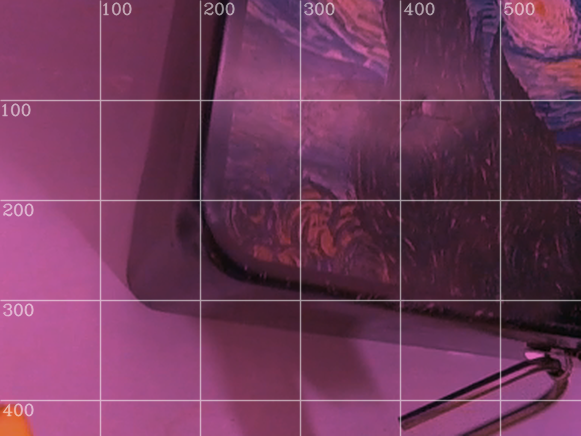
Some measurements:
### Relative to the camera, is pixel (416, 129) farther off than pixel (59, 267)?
no

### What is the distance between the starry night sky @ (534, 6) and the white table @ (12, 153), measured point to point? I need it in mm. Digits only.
160

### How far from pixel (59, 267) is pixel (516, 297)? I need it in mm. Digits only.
130

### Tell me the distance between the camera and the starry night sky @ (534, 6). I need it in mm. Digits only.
165

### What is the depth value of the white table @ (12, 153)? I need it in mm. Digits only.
183

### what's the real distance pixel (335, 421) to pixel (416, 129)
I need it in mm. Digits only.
115

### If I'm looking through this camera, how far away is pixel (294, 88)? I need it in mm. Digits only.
125

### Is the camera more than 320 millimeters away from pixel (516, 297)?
no

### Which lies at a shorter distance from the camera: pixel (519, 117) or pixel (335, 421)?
pixel (519, 117)

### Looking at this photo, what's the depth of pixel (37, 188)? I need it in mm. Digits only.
184

